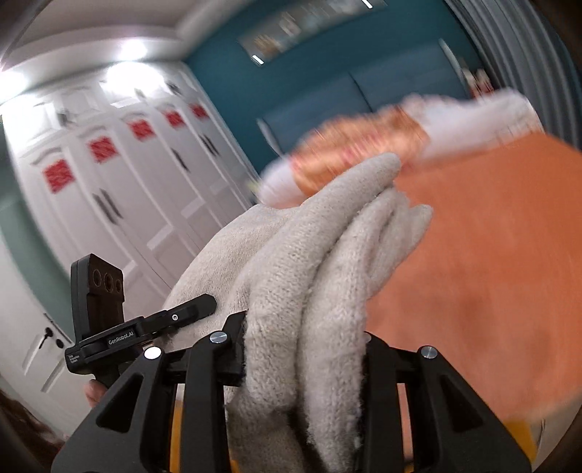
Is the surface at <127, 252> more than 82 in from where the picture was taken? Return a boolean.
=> false
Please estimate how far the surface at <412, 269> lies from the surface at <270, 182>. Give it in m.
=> about 1.026 m
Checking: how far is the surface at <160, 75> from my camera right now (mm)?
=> about 1497 mm
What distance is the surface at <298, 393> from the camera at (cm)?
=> about 6.6 cm
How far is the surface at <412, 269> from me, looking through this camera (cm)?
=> about 45.3 cm
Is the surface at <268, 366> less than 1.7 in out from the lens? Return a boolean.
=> false
